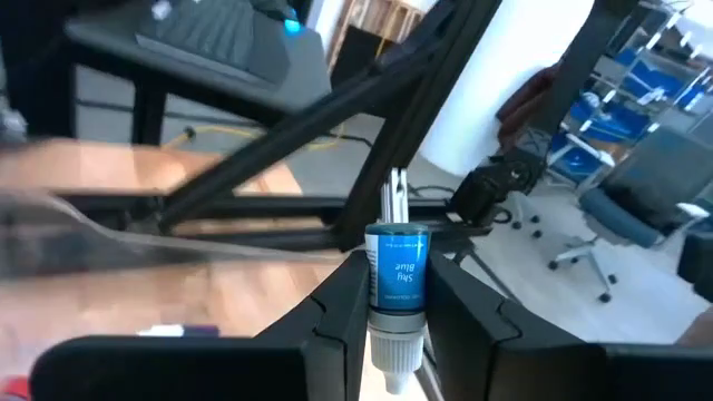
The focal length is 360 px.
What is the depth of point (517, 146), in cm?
50.0
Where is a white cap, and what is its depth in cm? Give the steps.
Location: (397, 330)
Endpoints: (372, 352), (422, 354)
Size in the image = √((422 - 372)² + (354 - 352)²) = 50 px
Physical size ≈ 1.3 cm
Distance = focal length · physical size / size in the image = 360 · 1.3 / 50 = 9.4 cm
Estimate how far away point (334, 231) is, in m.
0.406
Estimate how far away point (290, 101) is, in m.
0.529
